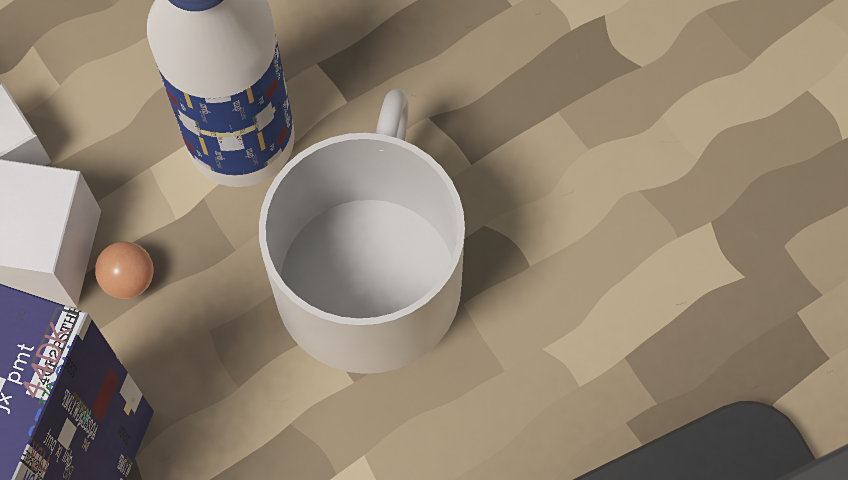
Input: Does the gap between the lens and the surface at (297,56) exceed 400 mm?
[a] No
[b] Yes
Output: [b] Yes
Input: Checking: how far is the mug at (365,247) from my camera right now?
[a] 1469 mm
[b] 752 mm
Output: [b] 752 mm
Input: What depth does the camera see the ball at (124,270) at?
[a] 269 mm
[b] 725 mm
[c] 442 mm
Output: [b] 725 mm
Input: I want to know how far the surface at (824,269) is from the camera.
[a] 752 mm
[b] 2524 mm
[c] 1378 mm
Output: [a] 752 mm
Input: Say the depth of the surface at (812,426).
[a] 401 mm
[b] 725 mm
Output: [b] 725 mm
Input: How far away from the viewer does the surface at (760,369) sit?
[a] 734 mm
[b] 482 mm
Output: [a] 734 mm
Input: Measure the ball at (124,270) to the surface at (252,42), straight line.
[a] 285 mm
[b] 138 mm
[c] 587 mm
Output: [b] 138 mm
